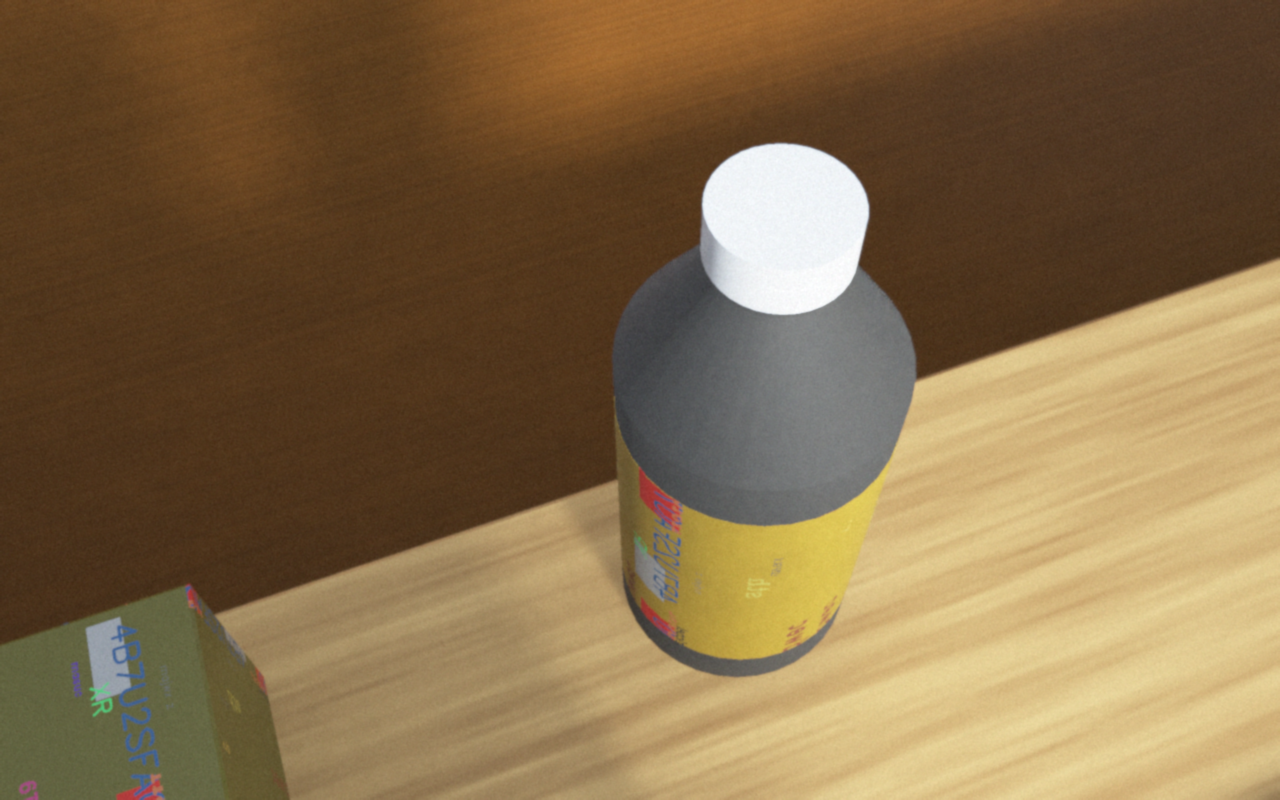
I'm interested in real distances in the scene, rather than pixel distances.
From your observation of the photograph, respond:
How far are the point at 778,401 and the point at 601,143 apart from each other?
493 millimetres

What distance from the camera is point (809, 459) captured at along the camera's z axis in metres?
0.25

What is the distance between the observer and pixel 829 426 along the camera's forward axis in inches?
9.59

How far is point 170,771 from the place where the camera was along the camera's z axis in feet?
0.87

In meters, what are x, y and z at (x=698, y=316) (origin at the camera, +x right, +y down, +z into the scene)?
(0.011, -0.016, 0.239)

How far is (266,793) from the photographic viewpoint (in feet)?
0.98

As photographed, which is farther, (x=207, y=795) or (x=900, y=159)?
(x=900, y=159)

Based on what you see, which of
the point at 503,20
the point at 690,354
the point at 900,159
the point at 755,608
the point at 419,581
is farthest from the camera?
the point at 900,159

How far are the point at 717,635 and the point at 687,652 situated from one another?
0.02m

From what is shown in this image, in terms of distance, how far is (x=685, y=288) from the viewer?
0.24m

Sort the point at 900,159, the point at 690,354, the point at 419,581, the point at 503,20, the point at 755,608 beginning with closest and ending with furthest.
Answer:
the point at 690,354, the point at 755,608, the point at 419,581, the point at 503,20, the point at 900,159

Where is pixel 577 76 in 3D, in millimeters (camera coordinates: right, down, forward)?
(-34, -174, 657)

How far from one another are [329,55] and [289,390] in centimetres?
26.8

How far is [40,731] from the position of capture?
27.0 centimetres

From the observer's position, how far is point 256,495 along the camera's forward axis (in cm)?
87.5

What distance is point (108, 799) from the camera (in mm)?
262

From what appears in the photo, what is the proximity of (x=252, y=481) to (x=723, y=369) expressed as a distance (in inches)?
27.03

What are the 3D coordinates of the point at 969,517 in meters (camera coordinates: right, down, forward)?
(0.100, 0.036, 0.370)

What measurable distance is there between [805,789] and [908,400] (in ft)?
0.41

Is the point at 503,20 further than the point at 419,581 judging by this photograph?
Yes

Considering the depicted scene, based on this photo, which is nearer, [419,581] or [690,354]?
[690,354]

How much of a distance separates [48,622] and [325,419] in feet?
0.94

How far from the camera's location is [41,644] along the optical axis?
11.03 inches
